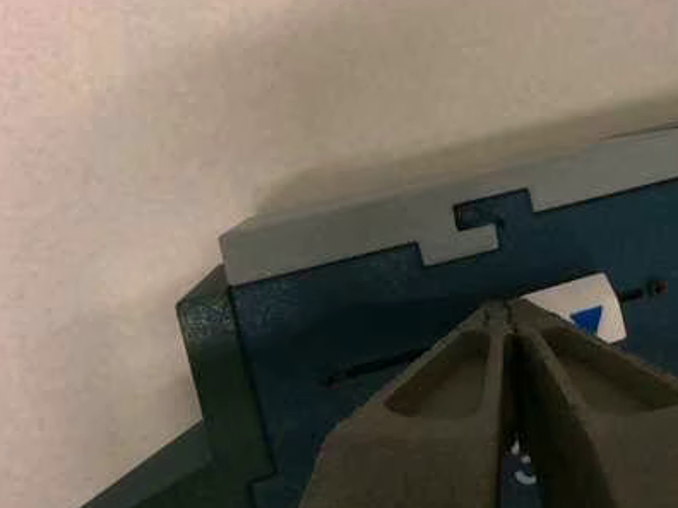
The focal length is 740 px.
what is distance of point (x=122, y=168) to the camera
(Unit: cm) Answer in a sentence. I'd estimate 23.0 cm.
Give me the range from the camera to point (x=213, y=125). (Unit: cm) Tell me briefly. Somewhere near 23.0 cm.
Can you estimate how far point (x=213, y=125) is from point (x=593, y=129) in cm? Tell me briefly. About 12.1 cm apart.
